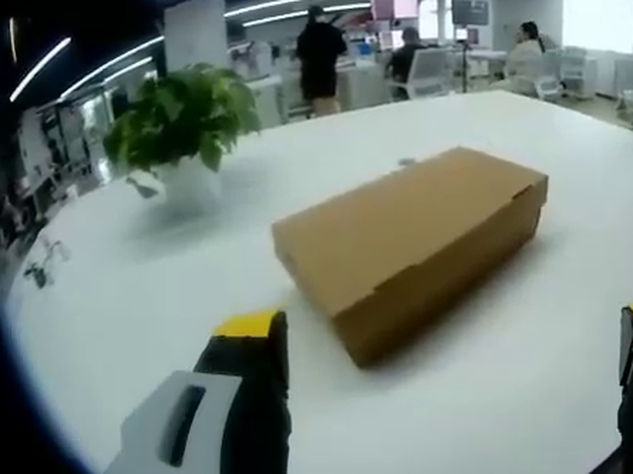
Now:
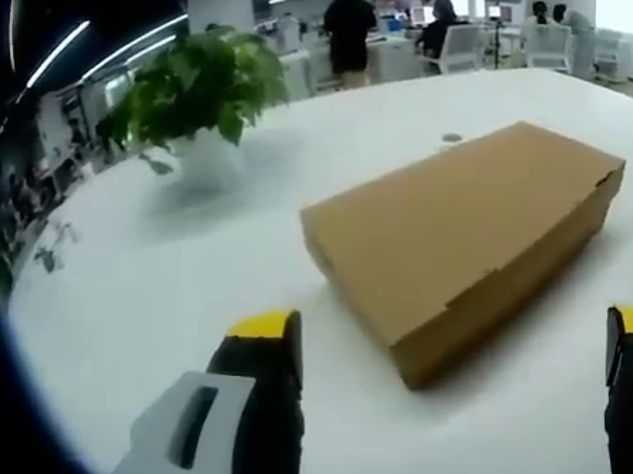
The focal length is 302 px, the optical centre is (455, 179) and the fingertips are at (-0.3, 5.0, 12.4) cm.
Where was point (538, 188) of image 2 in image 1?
[462, 201]
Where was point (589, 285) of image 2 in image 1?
[520, 283]
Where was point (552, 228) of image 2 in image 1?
[467, 233]
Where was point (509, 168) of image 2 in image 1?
[441, 186]
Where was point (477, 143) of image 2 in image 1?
[420, 165]
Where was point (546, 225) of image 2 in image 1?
[462, 230]
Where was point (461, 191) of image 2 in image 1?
[398, 206]
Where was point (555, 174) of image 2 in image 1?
[481, 189]
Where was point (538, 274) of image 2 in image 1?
[465, 271]
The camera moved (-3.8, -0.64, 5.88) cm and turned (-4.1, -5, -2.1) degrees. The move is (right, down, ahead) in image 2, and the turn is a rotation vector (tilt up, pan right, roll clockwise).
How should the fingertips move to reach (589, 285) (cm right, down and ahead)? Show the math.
Match in image 1: (520, 283)
Lens distortion: too large to triangulate
Depth by eye: about 26.9 cm
Right of the camera: about 13.6 cm
Down from the camera: about 10.6 cm
From the fingertips = (right, down, depth) - fingertips = (13.6, 10.6, 26.9) - (-0.3, 5.0, 12.4) = (13.9, 5.6, 14.5) cm
Between the fingers? no
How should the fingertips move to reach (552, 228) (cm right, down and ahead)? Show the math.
Match in image 1: (467, 233)
Lens distortion: too large to triangulate
Depth by eye: about 21.3 cm
Right of the camera: about 7.2 cm
Down from the camera: about 3.6 cm
From the fingertips = (right, down, depth) - fingertips = (7.2, 3.6, 21.3) - (-0.3, 5.0, 12.4) = (7.5, -1.4, 8.9) cm
Between the fingers? no
